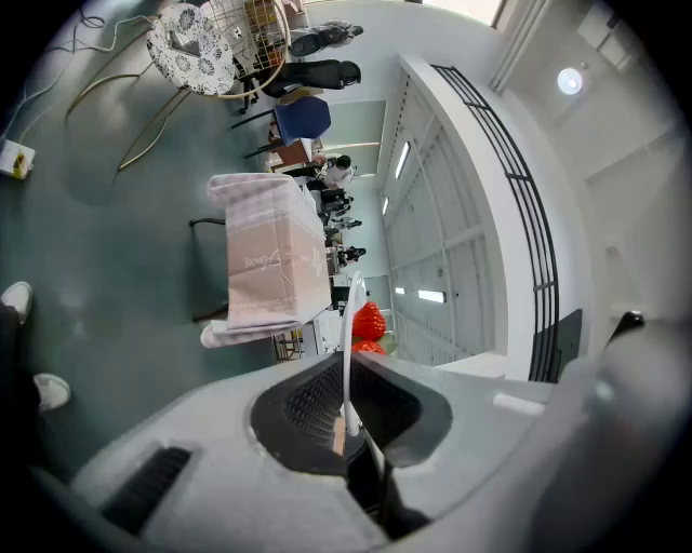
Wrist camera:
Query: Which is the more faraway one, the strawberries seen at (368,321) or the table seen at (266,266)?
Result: Of the two, the strawberries seen at (368,321) and the table seen at (266,266), the farther is the table.
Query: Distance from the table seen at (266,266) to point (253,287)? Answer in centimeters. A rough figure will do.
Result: The vector from point (253,287) to the table seen at (266,266) has a length of 11 cm.
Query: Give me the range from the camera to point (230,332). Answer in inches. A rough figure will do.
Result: Looking through the camera, point (230,332) is about 22 in away.
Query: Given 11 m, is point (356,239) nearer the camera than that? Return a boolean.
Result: True
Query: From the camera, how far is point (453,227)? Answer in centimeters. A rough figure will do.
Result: The estimated depth of point (453,227) from the camera is 243 cm.
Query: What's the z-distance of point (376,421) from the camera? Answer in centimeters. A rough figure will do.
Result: Point (376,421) has a depth from the camera of 7 cm.
